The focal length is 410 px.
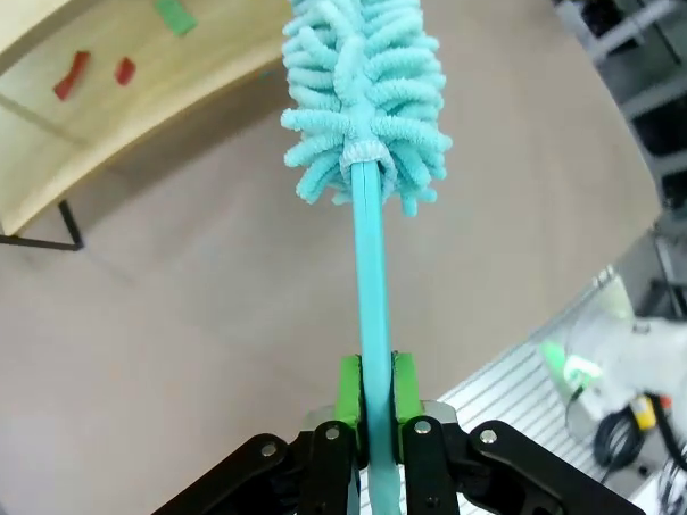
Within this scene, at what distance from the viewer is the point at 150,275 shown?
45.5 cm

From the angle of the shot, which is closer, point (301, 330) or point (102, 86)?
point (102, 86)

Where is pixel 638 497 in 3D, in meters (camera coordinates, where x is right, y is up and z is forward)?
(0.606, -0.495, 0.587)

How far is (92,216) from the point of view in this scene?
0.447 m

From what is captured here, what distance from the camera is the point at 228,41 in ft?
1.039

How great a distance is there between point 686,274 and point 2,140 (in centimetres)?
233.6

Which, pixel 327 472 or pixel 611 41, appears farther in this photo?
pixel 611 41

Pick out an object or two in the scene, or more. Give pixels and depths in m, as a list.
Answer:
- shelf board (107, 106): 0.301 m
- duster handle (373, 276): 0.129 m

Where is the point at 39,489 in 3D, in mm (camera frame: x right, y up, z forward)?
(-448, -337, 414)

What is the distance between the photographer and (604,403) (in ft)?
2.074

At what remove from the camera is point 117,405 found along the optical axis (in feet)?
1.451

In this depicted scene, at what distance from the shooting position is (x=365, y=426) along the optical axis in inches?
4.82

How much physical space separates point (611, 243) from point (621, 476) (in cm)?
56.2

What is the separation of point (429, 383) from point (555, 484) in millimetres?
436

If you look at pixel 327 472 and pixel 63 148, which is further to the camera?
pixel 63 148

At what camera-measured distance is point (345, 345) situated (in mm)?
485

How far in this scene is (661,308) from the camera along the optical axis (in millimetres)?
1478

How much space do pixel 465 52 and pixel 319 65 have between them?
0.484 m
